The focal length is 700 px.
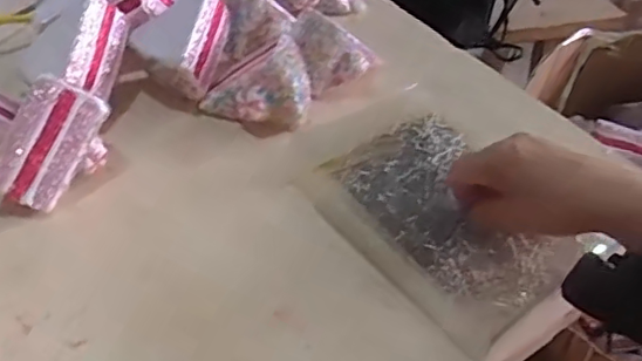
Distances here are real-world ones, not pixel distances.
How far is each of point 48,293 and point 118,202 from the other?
0.09 meters

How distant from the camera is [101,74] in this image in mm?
558

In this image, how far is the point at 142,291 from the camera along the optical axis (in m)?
0.45

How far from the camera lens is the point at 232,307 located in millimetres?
449

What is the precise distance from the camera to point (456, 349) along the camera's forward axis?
17.69 inches

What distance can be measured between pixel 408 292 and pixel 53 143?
0.26 m

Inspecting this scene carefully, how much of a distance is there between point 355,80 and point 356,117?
54mm

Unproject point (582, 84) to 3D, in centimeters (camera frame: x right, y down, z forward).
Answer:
(42.2, -15.4, 111.7)

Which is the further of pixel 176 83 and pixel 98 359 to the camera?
pixel 176 83

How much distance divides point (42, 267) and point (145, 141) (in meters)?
0.15

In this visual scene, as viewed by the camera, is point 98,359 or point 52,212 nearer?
point 98,359

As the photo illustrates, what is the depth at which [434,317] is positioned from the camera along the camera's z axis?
1.521 feet

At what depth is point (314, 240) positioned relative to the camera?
1.645 ft

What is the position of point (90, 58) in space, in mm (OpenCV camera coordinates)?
(-179, -95, 544)

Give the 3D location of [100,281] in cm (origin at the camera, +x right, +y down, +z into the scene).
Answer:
(-14.3, 6.6, 45.2)

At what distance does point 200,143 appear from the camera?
0.57 metres

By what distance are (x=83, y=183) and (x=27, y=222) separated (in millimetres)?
51

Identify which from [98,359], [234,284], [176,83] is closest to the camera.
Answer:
[98,359]

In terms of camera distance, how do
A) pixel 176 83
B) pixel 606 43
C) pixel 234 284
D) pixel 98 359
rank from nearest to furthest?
pixel 98 359 < pixel 234 284 < pixel 176 83 < pixel 606 43

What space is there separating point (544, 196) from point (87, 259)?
30.8 centimetres

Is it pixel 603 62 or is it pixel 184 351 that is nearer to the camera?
pixel 184 351

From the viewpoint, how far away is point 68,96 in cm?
48.3

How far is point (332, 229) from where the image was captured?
51.0 cm
